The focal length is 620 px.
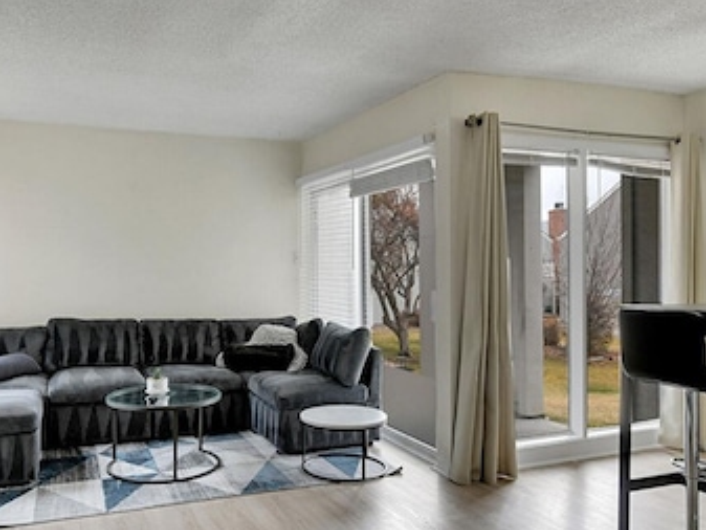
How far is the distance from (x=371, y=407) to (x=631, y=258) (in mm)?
2260

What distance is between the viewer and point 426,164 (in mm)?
4554

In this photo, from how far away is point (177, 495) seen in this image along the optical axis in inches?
137

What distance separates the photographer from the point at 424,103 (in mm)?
4487

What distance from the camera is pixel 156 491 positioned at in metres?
3.53

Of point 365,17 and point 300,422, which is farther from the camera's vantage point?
point 300,422

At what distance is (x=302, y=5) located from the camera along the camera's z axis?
3.12 metres

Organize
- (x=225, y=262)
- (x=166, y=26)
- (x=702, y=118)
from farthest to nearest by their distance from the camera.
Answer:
(x=225, y=262), (x=702, y=118), (x=166, y=26)

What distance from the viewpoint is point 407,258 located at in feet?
16.4

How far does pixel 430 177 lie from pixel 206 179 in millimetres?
2434

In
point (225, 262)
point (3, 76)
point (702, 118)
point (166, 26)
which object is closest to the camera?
point (166, 26)

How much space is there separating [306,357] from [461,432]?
176 cm

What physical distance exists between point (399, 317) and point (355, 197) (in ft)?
3.83

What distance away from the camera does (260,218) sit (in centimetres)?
618

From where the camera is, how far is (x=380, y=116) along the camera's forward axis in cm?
505

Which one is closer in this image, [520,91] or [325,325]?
[520,91]

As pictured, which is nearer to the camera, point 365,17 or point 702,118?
point 365,17

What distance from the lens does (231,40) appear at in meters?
3.54

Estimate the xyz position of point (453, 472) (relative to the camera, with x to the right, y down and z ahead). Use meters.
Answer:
(0.62, 1.33, 3.96)

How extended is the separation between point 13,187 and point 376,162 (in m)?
3.12

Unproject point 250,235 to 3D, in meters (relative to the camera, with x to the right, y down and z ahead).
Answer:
(-1.04, -0.28, 6.13)

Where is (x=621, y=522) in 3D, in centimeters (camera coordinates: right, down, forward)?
(125, 123, 303)

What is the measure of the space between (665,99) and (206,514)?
4356mm
